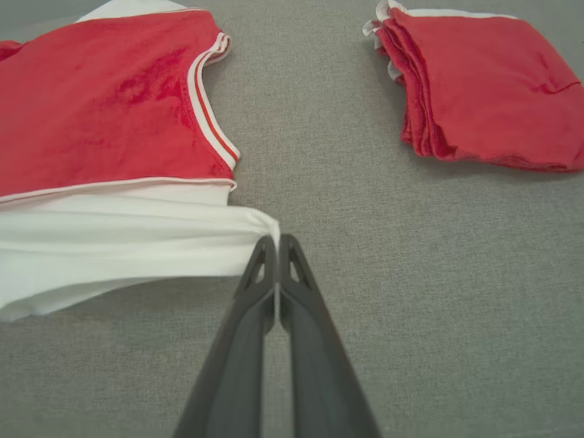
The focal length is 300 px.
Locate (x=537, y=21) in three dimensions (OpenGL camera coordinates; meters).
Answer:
(0.268, 0.215, -0.332)

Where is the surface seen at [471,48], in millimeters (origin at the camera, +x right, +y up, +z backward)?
(147, 140, -253)

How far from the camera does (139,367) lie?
195 millimetres

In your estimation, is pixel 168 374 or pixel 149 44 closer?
pixel 168 374

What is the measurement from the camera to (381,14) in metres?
0.261

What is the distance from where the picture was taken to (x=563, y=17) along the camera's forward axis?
13.37 inches

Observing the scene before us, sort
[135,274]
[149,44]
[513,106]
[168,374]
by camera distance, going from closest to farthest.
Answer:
[135,274] < [168,374] < [513,106] < [149,44]

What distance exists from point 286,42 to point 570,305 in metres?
0.322

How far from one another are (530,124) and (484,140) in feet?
0.152

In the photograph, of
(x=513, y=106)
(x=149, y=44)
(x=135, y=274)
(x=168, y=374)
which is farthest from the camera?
(x=149, y=44)

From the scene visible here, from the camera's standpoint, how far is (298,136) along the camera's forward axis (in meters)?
0.254

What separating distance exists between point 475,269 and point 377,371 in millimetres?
99

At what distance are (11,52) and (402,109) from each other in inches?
15.65

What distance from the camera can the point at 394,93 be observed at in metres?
0.273

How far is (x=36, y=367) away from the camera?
19.3cm

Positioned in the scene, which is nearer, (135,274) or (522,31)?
(135,274)

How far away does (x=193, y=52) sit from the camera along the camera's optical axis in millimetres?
269

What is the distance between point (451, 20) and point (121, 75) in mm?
291

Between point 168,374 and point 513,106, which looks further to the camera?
point 513,106

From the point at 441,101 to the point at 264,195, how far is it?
145 millimetres

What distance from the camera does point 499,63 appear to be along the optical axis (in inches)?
10.07

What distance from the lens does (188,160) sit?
22.9cm

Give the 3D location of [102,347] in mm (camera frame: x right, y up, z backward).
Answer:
(-132, -90, -197)
